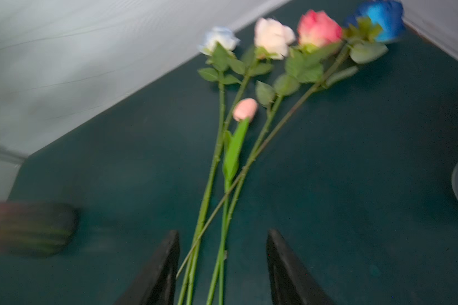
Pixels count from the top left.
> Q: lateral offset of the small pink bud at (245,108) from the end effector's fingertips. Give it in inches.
right by 1.9 inches
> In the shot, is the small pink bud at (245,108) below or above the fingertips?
above
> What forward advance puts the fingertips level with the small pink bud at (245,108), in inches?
10.5 inches
